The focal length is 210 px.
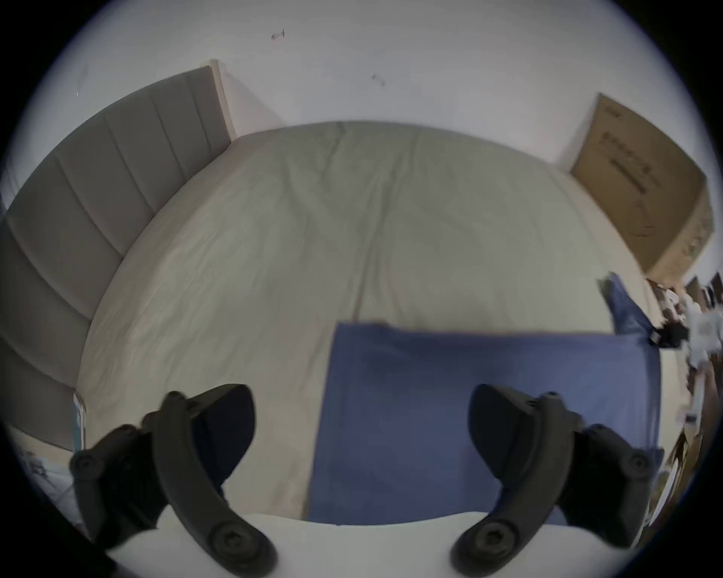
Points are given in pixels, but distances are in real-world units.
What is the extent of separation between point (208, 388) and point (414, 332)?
8.48 inches

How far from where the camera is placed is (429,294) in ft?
0.730

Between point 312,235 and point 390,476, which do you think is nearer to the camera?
point 390,476

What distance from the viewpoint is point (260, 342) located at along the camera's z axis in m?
0.194

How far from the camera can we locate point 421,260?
248 millimetres

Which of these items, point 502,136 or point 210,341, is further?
point 502,136

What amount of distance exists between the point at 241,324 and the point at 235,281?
0.204ft

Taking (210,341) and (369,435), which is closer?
(369,435)

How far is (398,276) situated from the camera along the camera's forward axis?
9.25 inches

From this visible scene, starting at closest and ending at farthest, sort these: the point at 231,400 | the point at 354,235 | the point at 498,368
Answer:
1. the point at 231,400
2. the point at 498,368
3. the point at 354,235

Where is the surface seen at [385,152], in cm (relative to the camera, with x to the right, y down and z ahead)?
(5.6, -32.1, 43.1)

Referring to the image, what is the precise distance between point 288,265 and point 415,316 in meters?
0.157

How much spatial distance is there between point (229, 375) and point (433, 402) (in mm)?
193

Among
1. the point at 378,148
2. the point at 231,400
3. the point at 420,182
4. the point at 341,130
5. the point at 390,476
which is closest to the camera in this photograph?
the point at 231,400

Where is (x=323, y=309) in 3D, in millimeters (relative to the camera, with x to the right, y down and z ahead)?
(-39, 20, 214)

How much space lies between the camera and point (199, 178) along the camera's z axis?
43.4 centimetres

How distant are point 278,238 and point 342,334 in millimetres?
164

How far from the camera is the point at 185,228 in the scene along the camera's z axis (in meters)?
0.304

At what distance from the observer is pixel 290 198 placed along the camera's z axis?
324 mm

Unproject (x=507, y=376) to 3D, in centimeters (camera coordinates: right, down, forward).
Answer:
(14.4, 8.6, 16.9)

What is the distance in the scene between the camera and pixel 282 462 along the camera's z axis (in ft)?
0.440

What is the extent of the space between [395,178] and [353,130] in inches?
13.77

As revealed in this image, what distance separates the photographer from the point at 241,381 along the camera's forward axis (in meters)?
0.172
